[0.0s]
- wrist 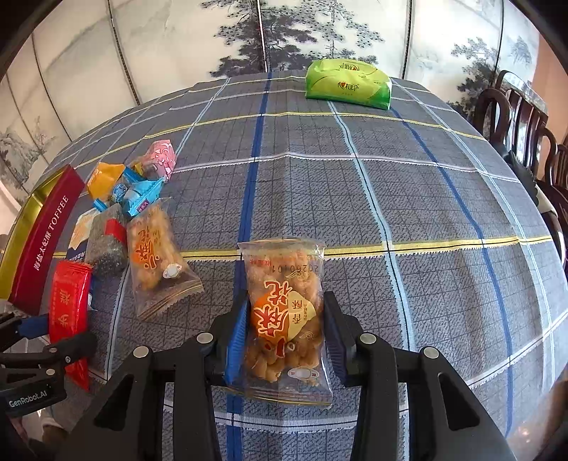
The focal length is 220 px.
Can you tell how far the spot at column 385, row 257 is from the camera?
14.2 centimetres.
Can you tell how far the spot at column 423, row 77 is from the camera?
Depth: 52.1 centimetres.
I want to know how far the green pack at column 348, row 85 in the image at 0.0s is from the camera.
The camera is 25.4 centimetres from the green pack at column 348, row 85 in the image at 0.0s.
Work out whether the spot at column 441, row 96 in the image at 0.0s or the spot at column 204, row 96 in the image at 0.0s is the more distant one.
I think the spot at column 441, row 96 in the image at 0.0s.
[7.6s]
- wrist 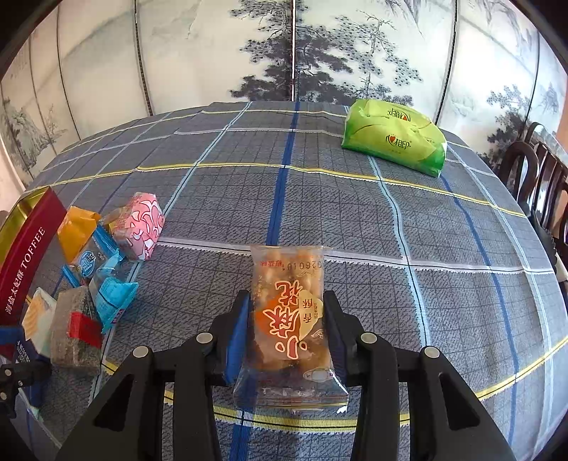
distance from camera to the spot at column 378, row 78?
Roughly 45.1 centimetres.
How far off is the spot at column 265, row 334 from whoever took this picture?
Roughly 9.6 centimetres from the viewpoint.
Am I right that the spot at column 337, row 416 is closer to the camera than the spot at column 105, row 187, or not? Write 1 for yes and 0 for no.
1
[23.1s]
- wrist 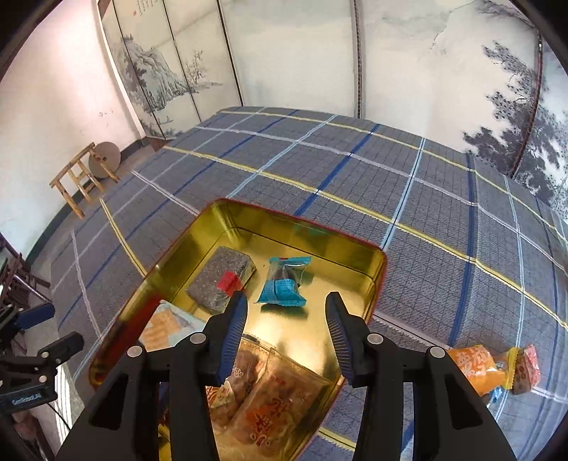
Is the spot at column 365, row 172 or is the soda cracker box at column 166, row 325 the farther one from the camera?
Farther: the spot at column 365, row 172
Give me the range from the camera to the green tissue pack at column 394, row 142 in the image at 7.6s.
Approximately 21.4 centimetres.
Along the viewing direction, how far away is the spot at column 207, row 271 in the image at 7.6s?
It's roughly 14.2 centimetres from the lens.
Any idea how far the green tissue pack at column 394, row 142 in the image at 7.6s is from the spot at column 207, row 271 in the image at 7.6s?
I'd say 23.7 centimetres.
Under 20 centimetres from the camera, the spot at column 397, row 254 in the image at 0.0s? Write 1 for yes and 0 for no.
1
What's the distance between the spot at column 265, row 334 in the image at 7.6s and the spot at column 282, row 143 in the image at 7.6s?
roughly 23.5 centimetres
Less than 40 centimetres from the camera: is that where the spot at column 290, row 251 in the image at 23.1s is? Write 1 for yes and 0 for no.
1
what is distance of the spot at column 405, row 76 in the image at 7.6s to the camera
It's roughly 42.9 centimetres from the lens.
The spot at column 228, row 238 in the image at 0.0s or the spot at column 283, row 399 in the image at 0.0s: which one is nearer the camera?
Pretty sure it's the spot at column 283, row 399 in the image at 0.0s.
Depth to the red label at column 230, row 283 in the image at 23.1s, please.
I'd estimate 18.0 centimetres.
